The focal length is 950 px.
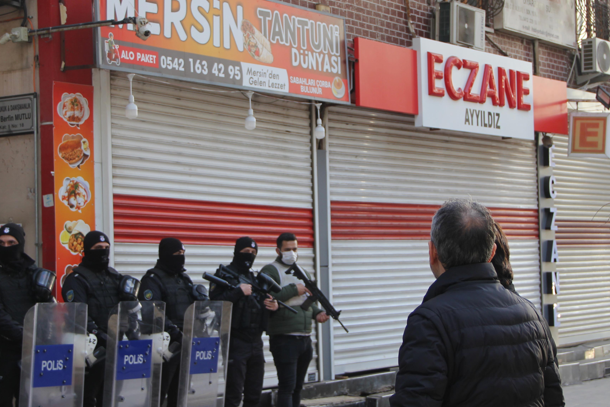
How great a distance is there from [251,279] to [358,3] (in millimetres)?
4928

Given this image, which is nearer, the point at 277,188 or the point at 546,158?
the point at 277,188

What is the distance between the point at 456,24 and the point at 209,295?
6.43 m

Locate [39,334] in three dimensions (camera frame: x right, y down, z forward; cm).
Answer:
(-191, 94, 684)

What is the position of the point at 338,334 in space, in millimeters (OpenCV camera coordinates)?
(405, 1595, 11720)

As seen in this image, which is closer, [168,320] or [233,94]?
[168,320]

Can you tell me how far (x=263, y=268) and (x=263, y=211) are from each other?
1851mm

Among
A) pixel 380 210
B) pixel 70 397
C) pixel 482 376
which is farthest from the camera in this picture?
pixel 380 210

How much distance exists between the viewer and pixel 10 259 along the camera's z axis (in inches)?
291

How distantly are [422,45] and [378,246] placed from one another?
266 cm

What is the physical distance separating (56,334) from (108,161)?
7.55ft

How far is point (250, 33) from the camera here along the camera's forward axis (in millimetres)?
9957

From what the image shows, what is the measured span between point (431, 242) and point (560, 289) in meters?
13.1

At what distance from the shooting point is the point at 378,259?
12.4 meters

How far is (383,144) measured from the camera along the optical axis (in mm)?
12534

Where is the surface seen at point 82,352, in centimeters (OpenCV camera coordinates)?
(-165, 110, 707)

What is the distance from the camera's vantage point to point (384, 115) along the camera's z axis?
1246 centimetres

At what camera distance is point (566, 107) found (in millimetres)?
15592

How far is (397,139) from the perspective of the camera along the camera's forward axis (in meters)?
12.8

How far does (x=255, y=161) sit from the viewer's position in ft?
35.1

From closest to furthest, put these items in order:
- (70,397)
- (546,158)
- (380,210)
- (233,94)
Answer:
(70,397) < (233,94) < (380,210) < (546,158)

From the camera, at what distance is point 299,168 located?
37.1 ft

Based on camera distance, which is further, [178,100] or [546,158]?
[546,158]
